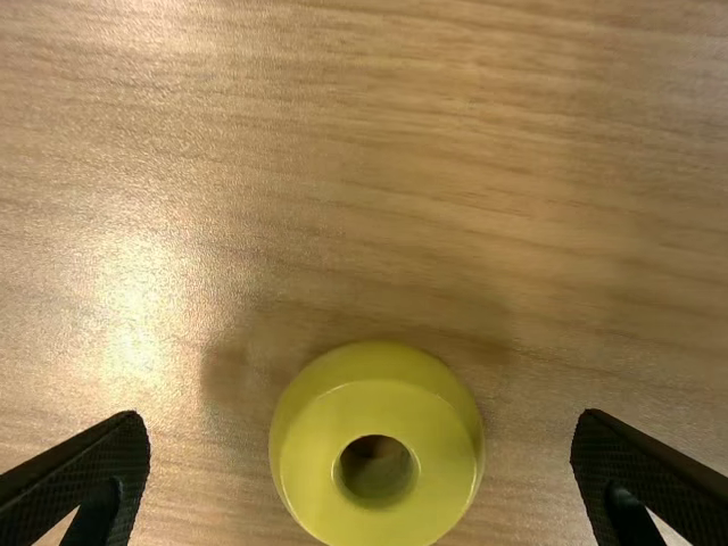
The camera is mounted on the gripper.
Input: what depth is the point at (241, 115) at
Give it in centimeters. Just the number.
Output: 10.1
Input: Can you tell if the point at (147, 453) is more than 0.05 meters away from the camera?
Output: yes
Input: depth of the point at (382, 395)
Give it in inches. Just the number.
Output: 3.5
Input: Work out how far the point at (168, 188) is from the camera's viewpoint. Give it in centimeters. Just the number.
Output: 10.4
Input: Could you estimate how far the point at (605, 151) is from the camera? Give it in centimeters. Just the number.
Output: 10.1
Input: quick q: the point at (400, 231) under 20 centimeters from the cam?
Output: yes
